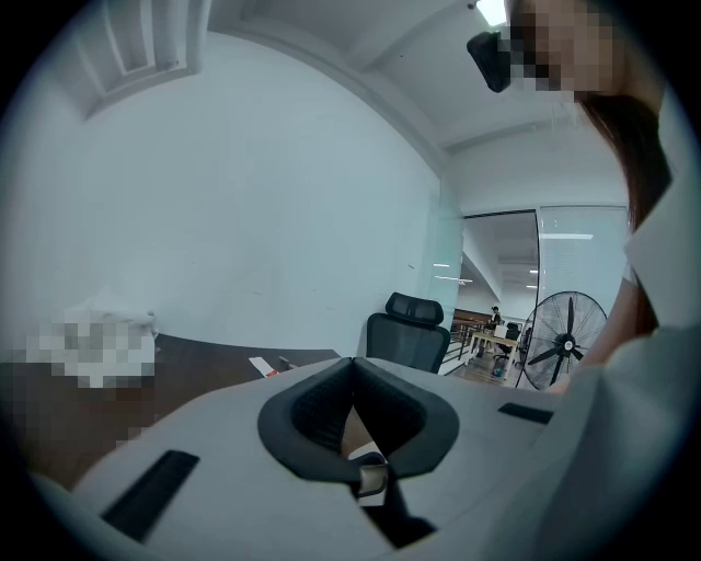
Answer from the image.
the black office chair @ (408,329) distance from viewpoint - 100.7 cm
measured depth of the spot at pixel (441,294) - 158.5 cm
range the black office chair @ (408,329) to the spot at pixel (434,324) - 17.2 cm
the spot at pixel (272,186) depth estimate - 67.8 cm
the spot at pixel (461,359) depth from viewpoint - 318.4 cm
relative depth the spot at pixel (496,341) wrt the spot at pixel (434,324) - 177.9 cm
